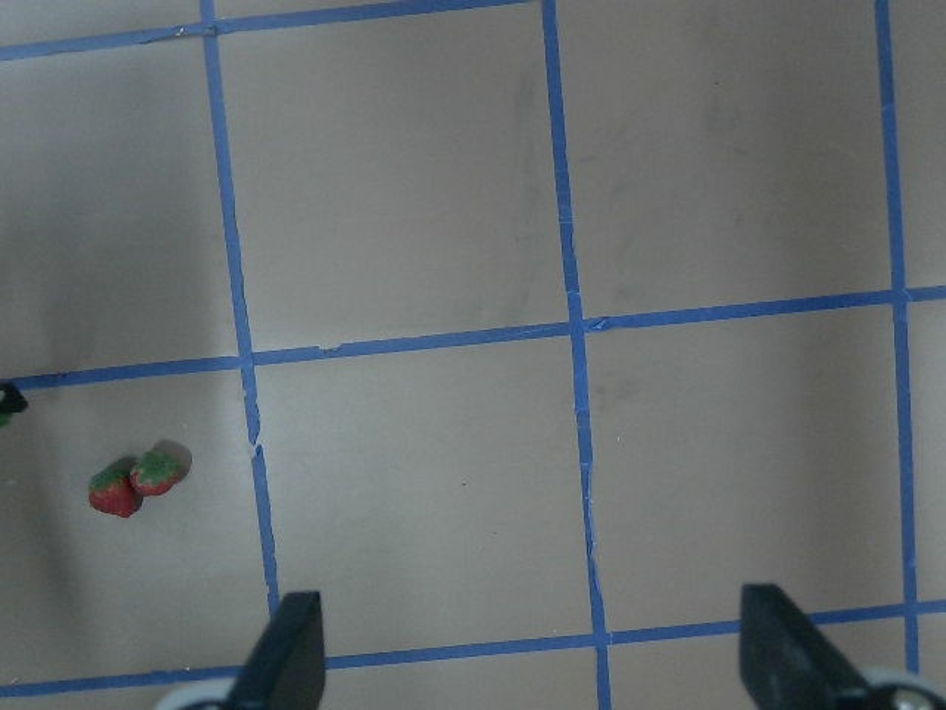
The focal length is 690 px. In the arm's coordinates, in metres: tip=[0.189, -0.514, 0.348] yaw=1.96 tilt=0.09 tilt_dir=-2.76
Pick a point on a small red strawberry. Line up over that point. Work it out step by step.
Small red strawberry: pixel (113, 496)
Spot straight below the gripper: (497, 428)
Gap right in the image: about -0.275 m
Gap up in the image: about -0.038 m
Image right, in the arm's axes = (cos(yaw), sin(yaw)) = (cos(1.96), sin(1.96)) = (-0.379, 0.925)
Image up, in the arm's axes = (-sin(yaw), cos(yaw)) = (-0.925, -0.379)
Move = gap right * image right + gap up * image up = -0.275 * (-0.379, 0.925) + (-0.038) * (-0.925, -0.379) = (0.139, -0.240) m
New position = tip + move = (0.189, -0.514) + (0.139, -0.240) = (0.328, -0.754) m
Length of the move = sqrt(0.139^2 + (-0.240)^2) = 0.277 m
Lined up already (within 0.02 m)? 0.277 >= 0.02, so no
